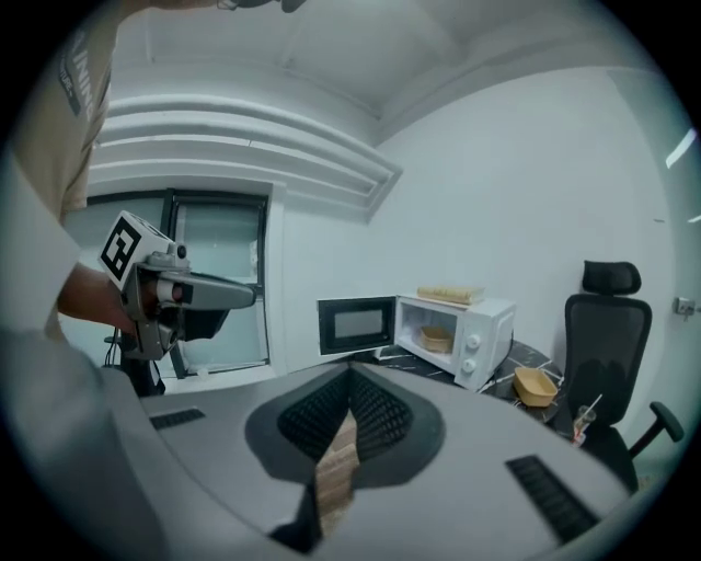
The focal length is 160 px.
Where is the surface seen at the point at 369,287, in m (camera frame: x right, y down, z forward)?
(0.188, 0.079, 1.787)

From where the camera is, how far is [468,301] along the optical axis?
0.462 m

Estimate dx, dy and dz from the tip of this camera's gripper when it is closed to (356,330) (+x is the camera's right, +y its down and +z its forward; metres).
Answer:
(0.025, 0.164, 0.591)

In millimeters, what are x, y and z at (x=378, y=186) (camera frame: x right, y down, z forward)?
(277, -998, 1616)

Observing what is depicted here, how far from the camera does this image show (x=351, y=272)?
1.694m

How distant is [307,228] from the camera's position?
1.408 metres

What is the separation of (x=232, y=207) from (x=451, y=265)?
6.161 ft

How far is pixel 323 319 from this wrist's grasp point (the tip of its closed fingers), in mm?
551

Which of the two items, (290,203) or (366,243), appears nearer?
(290,203)

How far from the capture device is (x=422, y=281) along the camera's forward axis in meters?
1.269

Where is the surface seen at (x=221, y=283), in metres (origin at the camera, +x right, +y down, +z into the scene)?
(-0.141, 0.003, 0.151)

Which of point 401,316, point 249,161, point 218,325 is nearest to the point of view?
point 218,325

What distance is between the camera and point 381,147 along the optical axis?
60.41 inches

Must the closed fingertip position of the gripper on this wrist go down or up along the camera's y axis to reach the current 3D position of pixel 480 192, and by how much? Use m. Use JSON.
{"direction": "up", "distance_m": 0.632}

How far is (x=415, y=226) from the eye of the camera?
1.293 meters

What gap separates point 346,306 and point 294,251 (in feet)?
2.984

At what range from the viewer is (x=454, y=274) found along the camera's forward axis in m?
1.056

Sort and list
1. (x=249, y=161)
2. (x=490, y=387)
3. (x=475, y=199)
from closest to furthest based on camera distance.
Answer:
(x=490, y=387) → (x=475, y=199) → (x=249, y=161)

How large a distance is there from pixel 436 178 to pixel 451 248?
0.577m

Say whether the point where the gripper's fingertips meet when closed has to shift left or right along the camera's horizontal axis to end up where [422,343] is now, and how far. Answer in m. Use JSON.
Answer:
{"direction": "right", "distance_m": 0.301}

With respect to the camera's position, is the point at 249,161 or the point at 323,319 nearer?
the point at 323,319

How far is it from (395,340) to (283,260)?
106.4 centimetres

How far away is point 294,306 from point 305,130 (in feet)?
4.503

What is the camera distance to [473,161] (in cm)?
84.2

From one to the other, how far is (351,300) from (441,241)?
2.897 feet

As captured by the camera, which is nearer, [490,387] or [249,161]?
[490,387]

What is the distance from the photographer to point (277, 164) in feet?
3.777
